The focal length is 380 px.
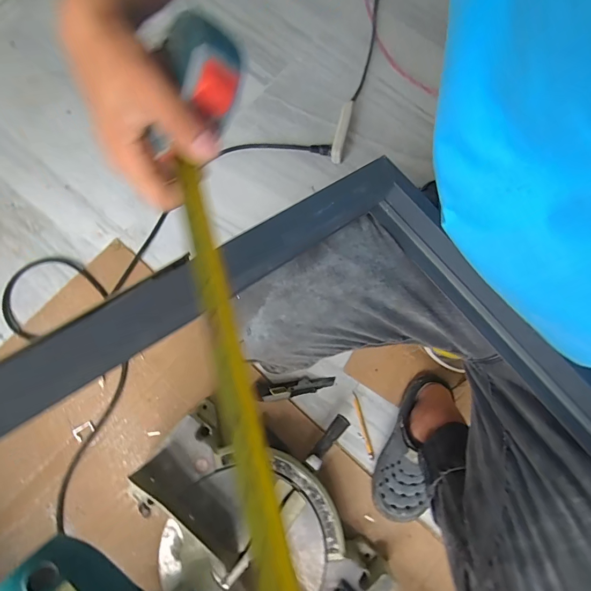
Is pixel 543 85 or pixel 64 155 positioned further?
pixel 64 155

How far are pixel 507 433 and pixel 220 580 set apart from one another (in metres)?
0.53

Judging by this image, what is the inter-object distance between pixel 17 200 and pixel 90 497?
0.65 m

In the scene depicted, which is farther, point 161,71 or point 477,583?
point 477,583

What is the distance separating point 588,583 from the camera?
328 millimetres

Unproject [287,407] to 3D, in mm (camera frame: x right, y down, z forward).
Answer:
(-17, 225, 762)

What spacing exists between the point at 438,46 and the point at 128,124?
0.95 meters

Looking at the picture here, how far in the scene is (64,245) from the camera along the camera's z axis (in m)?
0.83

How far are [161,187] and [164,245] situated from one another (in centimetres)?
56.3

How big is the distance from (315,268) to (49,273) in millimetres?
683

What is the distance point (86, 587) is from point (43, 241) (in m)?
0.71

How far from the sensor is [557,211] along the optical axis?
10.93 inches

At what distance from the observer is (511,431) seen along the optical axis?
41.9 cm

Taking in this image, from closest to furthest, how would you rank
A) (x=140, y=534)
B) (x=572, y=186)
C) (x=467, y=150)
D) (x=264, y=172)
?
(x=572, y=186)
(x=467, y=150)
(x=140, y=534)
(x=264, y=172)

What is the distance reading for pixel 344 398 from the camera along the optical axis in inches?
30.34

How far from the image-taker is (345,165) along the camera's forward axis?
872mm

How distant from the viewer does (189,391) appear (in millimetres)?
774

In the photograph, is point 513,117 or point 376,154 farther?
point 376,154

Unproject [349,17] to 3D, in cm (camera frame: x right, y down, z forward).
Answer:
(13.7, -70.6, 96.6)

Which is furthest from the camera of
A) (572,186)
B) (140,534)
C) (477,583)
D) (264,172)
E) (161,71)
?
(264,172)

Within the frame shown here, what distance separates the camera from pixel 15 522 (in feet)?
2.31

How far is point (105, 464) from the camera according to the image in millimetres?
737

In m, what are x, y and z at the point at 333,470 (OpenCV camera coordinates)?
(0.073, 0.336, 0.731)
